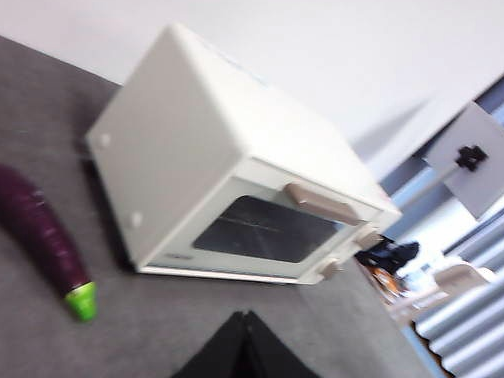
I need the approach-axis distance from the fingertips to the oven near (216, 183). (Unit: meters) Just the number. 0.289
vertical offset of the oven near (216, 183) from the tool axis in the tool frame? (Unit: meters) down: 0.028
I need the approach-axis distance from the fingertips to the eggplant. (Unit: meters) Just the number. 0.268
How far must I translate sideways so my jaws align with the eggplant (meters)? left: 0.182
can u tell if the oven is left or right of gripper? left
